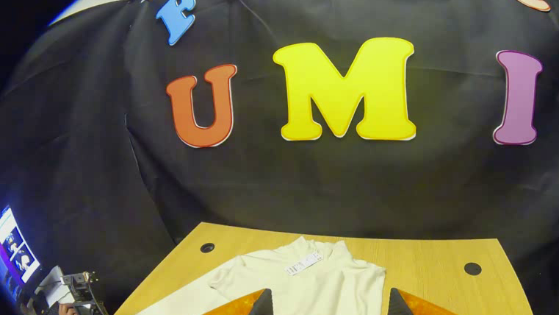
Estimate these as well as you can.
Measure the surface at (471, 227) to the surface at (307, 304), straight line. 23.8 inches
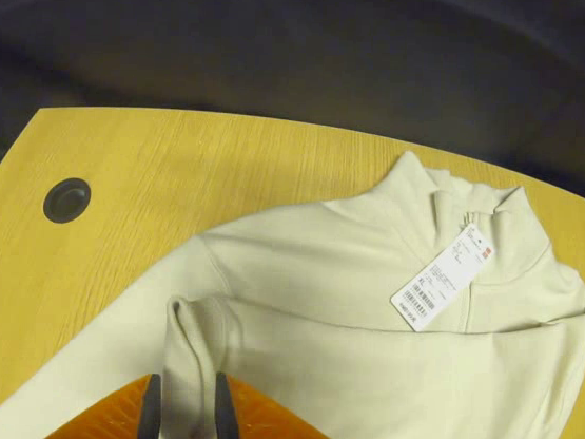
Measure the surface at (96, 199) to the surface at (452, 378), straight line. 15.0 inches
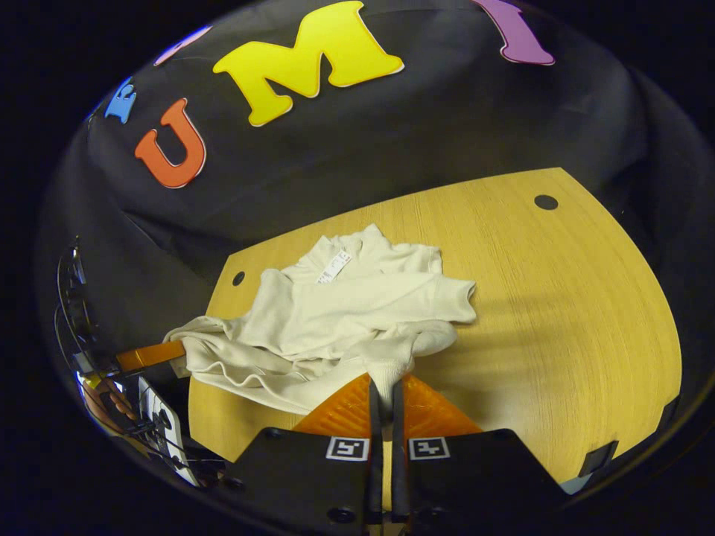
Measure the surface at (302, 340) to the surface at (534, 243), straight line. 19.7 inches
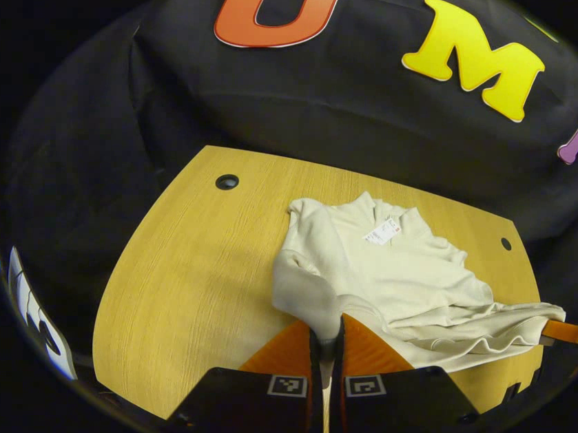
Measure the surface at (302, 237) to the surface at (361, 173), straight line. 10.8 inches
